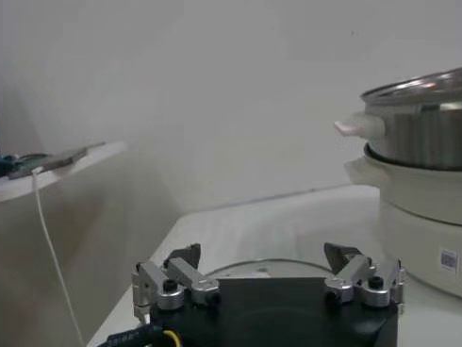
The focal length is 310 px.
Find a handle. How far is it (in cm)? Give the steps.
Position in the image: (364, 125)
Endpoints: (336, 122), (385, 128)
Size in the image = sqrt((385 - 336)^2 + (128 - 122)^2) = 49 px
Actual size: about 5.9 cm
Depth = focal length * actual size / size in the image = 310 * 5.9 / 49 = 37.3 cm
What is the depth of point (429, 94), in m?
0.27
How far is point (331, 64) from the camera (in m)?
0.65
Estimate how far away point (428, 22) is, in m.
0.61
